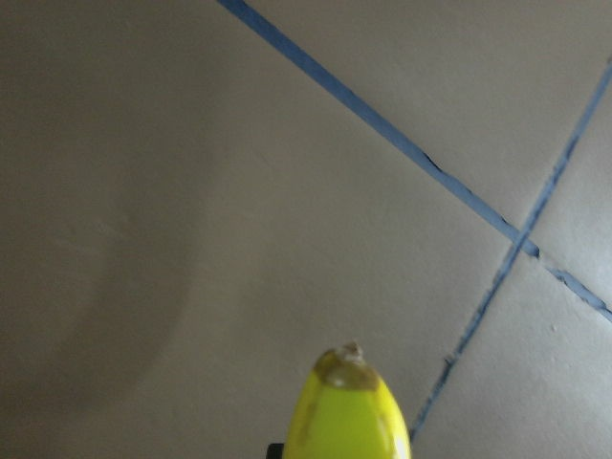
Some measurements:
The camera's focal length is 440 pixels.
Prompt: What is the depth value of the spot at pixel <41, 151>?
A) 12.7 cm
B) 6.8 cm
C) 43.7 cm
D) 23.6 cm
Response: D

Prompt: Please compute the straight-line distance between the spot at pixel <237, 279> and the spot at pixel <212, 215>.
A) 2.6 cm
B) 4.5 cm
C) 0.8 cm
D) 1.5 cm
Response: B

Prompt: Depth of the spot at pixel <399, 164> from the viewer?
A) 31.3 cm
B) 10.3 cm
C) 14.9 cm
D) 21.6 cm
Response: A

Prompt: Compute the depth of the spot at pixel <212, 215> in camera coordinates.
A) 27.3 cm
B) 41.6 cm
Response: A

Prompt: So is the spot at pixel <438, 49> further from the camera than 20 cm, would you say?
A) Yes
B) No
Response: A

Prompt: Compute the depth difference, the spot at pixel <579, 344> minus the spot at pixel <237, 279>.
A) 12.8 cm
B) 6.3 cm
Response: A

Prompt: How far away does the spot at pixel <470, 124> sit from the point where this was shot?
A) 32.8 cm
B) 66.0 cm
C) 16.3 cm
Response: A

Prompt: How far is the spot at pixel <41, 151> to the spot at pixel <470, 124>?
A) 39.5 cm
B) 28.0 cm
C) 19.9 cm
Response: B

